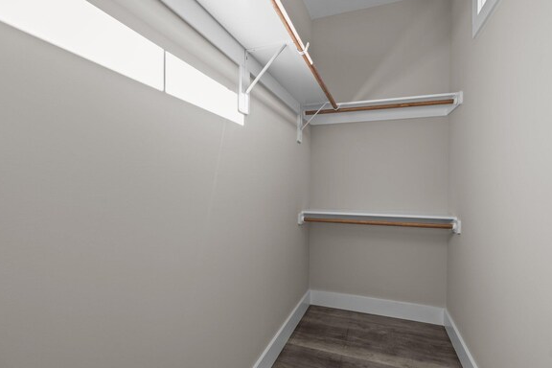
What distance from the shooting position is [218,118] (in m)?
1.16

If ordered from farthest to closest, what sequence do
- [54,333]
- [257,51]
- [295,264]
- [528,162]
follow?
[295,264] → [257,51] → [528,162] → [54,333]

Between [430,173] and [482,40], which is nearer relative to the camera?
[482,40]

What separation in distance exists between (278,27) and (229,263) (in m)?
1.01

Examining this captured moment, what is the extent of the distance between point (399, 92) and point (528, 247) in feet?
5.49

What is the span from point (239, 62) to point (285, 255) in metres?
1.27

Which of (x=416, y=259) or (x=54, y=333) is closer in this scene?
(x=54, y=333)

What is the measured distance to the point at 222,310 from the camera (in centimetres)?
121

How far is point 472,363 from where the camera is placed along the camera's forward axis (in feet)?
4.96

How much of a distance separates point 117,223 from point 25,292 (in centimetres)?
23

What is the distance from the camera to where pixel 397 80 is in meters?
2.36

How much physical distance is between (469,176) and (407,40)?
1326 millimetres

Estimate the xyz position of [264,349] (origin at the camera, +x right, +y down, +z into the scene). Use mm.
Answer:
(-69, 966, 1613)

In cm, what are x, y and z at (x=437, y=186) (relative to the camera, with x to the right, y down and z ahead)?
(130, 2, 222)

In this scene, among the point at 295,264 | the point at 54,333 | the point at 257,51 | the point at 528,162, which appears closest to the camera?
the point at 54,333

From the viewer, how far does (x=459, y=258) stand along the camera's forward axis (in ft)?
6.07

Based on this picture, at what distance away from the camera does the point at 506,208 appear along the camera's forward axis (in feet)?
3.92

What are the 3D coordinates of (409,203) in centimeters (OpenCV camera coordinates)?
(111, 16, 230)

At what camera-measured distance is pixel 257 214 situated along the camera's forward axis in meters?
1.51

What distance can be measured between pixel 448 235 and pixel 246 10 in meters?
2.13

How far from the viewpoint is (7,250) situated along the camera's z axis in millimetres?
518

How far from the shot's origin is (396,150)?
234cm

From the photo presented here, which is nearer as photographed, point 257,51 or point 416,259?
point 257,51
